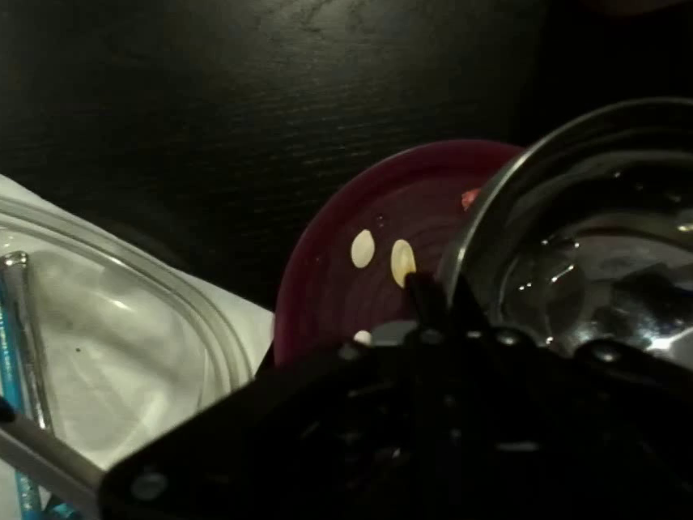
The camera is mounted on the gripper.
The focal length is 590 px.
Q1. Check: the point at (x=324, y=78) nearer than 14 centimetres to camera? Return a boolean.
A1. False

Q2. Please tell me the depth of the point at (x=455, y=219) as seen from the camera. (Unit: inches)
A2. ~12 inches

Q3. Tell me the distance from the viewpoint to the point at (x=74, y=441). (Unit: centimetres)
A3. ~28 centimetres

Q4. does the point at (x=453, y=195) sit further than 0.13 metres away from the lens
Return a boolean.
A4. True

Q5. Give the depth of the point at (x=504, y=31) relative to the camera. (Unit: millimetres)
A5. ~302 millimetres

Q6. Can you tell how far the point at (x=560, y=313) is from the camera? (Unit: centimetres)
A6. ~20 centimetres

